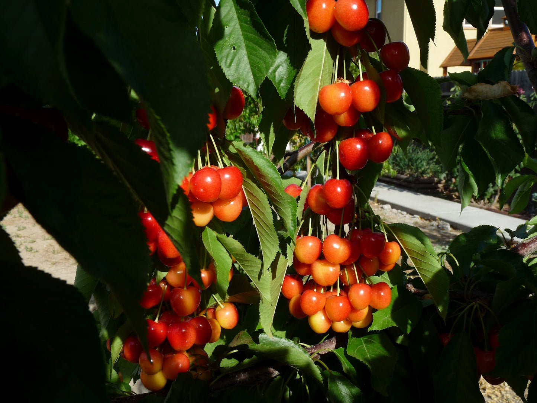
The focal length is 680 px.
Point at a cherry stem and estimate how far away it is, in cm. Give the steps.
Pixel: (217, 151)
Edge pixels: (210, 133), (222, 167)
Size in pixels = sqrt((222 - 210)^2 + (167 - 133)^2) = 36 px
Physical size: about 2.3 cm
Depth = focal length * physical size / size in pixels = 680 * 2.3 / 36 = 43.4 cm
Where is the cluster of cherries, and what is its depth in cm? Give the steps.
Pixel: (338, 271)
Edge pixels: (290, 311), (396, 242)
Size in pixels = sqrt((396 - 290)^2 + (311 - 242)^2) = 126 px
Physical size: about 9.6 cm
Depth = focal length * physical size / size in pixels = 680 * 9.6 / 126 = 51.8 cm
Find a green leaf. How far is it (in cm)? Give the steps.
Pixel: (270, 184)
Edge pixels: (236, 143), (296, 229)
Size in pixels = sqrt((296 - 236)^2 + (229 - 143)^2) = 105 px
Physical size: about 6.7 cm
Depth = focal length * physical size / size in pixels = 680 * 6.7 / 105 = 43.4 cm
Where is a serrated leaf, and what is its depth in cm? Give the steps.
Pixel: (424, 263)
Edge pixels: (400, 223), (445, 317)
Size in pixels = sqrt((445 - 400)^2 + (317 - 223)^2) = 104 px
Physical size: about 8.1 cm
Depth = focal length * physical size / size in pixels = 680 * 8.1 / 104 = 53.0 cm
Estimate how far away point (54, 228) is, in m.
0.264
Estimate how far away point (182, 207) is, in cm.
30.4
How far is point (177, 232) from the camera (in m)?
0.307
